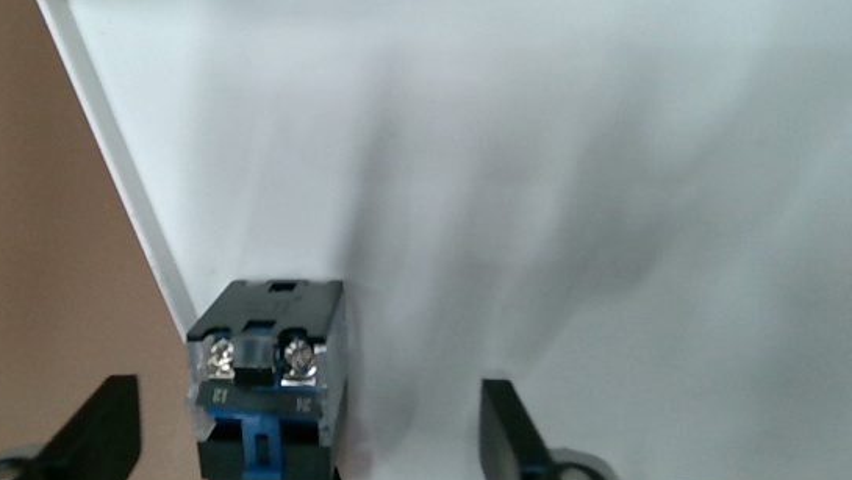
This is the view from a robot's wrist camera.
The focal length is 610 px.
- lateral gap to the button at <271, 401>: Left: 0.8 centimeters.
